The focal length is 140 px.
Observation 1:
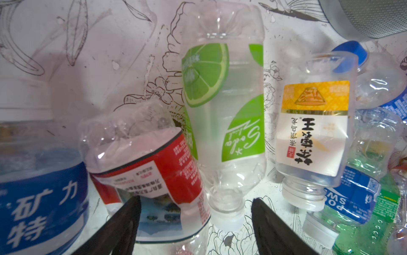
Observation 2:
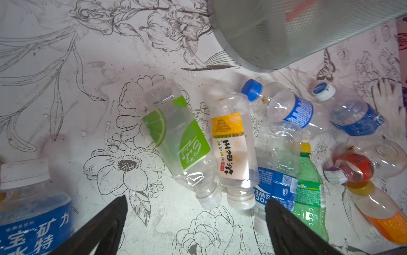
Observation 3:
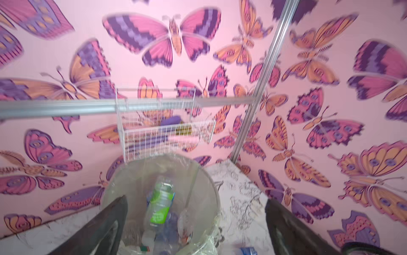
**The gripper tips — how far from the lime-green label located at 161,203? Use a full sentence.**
The separation between the fingertips and the lime-green label located at 161,203 measures 32.2 cm.

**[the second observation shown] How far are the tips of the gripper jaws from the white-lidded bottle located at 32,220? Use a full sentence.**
From the fingertips, the distance to the white-lidded bottle located at 32,220 comes to 14.2 cm.

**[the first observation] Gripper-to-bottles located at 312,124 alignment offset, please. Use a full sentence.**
Getting the TCP in line with the bottles located at 312,124 takes 11.6 cm to the right and 2.5 cm up.

